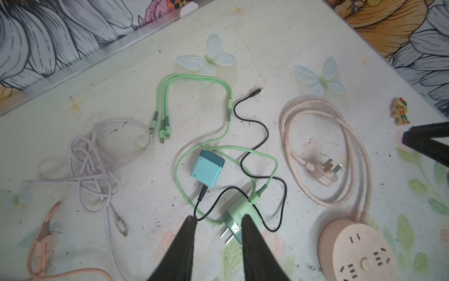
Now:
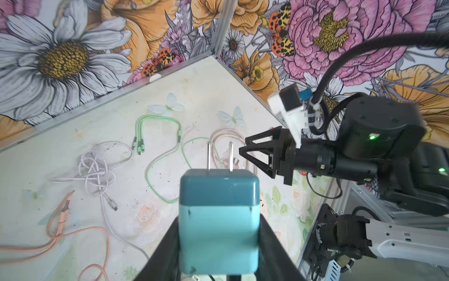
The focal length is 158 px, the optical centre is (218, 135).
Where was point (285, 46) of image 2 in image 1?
out of view
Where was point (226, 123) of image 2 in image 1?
[310, 90]
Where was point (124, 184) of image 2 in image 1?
[139, 191]
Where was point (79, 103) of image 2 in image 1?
[79, 55]
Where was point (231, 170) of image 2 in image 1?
moved
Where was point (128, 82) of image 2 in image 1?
[148, 18]
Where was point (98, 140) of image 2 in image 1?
[102, 115]
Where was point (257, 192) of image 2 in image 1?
moved
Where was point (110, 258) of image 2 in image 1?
out of view
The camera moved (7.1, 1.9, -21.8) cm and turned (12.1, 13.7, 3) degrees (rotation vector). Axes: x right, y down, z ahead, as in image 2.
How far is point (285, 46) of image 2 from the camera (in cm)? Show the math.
Match in image 1: out of view, so can't triangulate
Estimated depth ≈ 58.3 cm
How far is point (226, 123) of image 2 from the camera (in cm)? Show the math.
Match in image 1: (310, 90)
Lens distortion: small
With the camera's turn undone = (310, 90) rotated by (-12.1, -13.7, -3) degrees = (261, 124)
Shift in x = 261 − 226 = 35 px
Pixels from centre = 261 − 218 = 43 px
Depth = (focal length × move right − pixels from centre × move ahead) / shift = (158 × 7.1 − 43 × (-21.8)) / 35 = (1121.8 − (-937.4)) / 35 = 2059.2 / 35 = 58.8 cm
